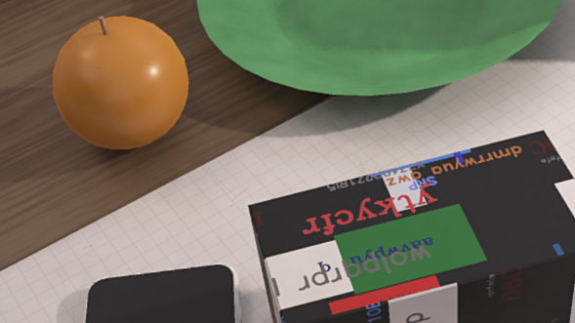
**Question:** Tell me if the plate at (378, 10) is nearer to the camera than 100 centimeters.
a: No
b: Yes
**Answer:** b

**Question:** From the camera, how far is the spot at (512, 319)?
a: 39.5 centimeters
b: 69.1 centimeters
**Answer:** a

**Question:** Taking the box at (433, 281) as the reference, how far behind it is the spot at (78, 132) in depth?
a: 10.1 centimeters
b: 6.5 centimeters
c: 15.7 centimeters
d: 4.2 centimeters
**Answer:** c

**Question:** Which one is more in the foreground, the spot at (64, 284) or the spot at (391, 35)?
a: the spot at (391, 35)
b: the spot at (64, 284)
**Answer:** b

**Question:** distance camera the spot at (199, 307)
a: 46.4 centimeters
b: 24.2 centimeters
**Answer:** a

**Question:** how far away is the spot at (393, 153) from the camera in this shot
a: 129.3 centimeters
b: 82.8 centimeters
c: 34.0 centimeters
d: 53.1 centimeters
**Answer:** d

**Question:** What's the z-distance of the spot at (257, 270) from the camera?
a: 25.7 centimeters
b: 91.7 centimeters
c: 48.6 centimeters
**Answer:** c

